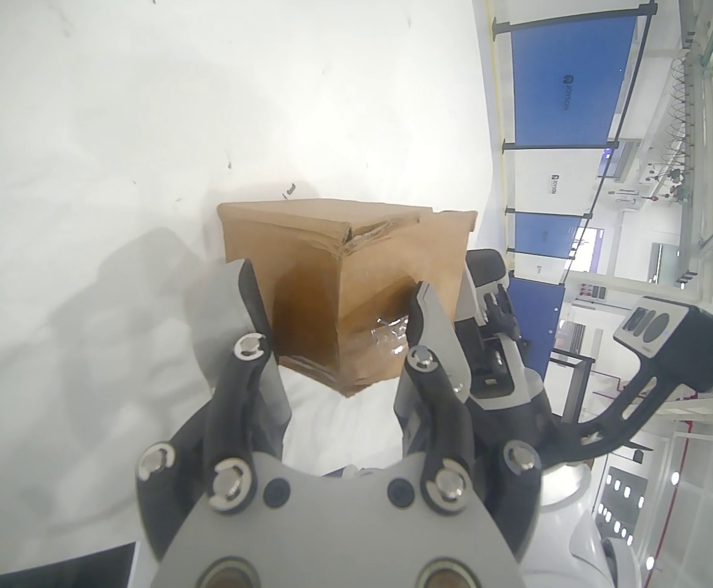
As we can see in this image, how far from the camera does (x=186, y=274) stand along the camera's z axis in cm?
13.5

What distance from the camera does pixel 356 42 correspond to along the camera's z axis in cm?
19.7

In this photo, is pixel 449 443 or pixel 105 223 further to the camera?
pixel 105 223

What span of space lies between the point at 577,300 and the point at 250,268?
6242mm

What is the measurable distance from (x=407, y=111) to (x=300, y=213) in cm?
23.1

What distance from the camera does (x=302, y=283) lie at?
11.0cm

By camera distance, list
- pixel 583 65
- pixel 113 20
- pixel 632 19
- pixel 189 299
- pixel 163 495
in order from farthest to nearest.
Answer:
pixel 583 65, pixel 632 19, pixel 189 299, pixel 113 20, pixel 163 495

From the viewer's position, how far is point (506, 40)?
7.915ft

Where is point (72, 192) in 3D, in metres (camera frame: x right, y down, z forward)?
(-0.099, -0.035, 0.093)

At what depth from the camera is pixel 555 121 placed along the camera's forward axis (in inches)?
114.78

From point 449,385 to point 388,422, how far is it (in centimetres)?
38.6

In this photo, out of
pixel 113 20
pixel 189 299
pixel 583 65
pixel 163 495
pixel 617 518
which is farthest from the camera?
pixel 617 518

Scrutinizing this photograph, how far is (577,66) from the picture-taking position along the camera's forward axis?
2.352 meters

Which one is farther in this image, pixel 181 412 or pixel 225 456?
pixel 181 412

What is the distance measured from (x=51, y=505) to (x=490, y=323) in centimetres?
22.6

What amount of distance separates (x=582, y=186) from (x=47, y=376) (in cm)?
466.4

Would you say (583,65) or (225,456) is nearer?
(225,456)

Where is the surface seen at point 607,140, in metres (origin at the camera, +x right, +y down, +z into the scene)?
(2.570, -1.567, 2.891)

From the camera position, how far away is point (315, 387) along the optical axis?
0.250m

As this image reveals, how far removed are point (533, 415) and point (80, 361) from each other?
238 mm

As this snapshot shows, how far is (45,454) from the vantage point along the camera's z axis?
10.0cm

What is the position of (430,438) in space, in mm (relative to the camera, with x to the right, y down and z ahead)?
(18, 35, 71)

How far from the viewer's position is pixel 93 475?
117mm
